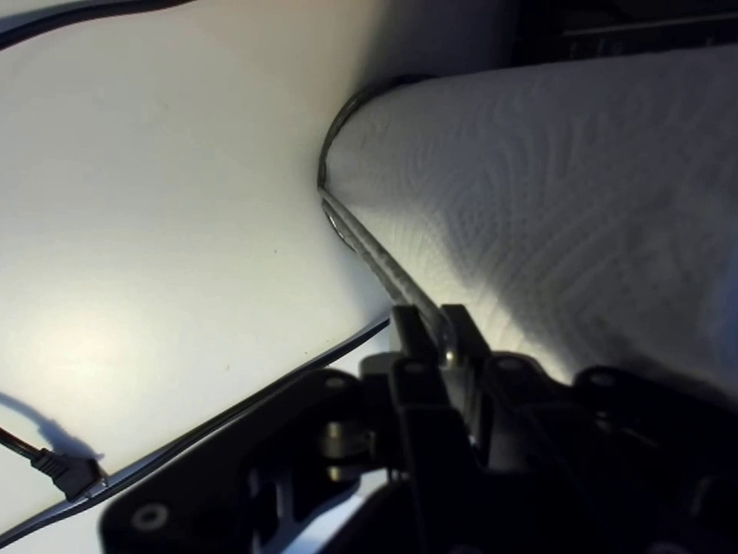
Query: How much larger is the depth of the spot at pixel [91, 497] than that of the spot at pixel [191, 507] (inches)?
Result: 10.7
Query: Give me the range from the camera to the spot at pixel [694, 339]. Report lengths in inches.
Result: 4.8
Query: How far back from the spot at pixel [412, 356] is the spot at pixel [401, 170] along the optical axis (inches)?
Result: 4.2
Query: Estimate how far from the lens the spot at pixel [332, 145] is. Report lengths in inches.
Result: 13.5
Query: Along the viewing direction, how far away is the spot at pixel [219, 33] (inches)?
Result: 12.0
